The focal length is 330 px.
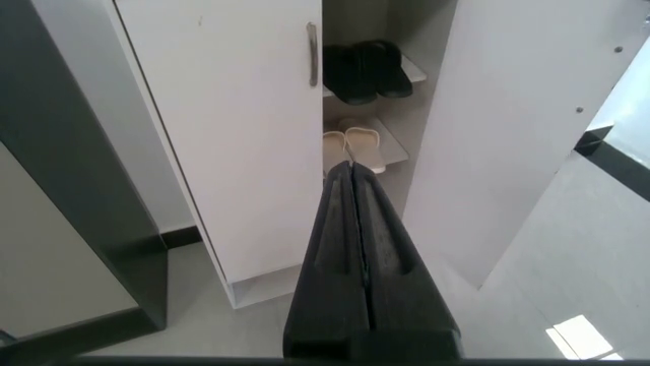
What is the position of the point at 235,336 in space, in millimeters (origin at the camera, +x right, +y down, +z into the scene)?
(-222, 378, 856)

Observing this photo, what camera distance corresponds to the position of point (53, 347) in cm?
78.3

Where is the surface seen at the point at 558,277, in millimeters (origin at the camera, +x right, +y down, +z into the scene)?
(689, 260, 970)

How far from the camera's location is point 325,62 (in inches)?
24.99

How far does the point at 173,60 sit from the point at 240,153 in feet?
0.571

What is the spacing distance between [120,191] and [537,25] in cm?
85.2

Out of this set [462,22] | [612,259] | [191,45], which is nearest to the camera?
[191,45]

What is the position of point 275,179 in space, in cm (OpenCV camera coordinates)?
(-8.5, -1.6, 61.6)

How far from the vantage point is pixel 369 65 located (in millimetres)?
641

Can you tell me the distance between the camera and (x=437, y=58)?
0.602m

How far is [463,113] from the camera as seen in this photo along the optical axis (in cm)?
63.3

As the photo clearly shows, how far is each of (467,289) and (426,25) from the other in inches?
27.67

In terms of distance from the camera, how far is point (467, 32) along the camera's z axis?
0.547 m

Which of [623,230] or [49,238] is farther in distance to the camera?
[623,230]

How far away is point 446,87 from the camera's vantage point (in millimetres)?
628

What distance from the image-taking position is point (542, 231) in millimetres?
1068

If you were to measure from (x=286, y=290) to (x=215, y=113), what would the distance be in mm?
584

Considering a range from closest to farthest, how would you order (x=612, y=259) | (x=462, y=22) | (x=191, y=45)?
(x=191, y=45) → (x=462, y=22) → (x=612, y=259)

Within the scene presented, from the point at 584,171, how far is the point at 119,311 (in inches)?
61.49

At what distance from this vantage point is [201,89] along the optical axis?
456 millimetres

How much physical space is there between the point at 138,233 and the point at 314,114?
0.563 m

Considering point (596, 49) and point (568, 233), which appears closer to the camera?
point (596, 49)

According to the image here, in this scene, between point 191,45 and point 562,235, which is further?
point 562,235
